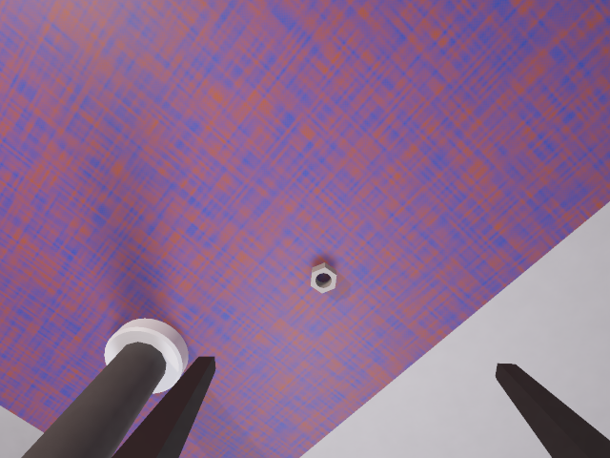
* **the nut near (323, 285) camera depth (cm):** 32.9
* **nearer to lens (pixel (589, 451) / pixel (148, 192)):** pixel (589, 451)
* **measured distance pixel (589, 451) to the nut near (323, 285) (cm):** 27.5
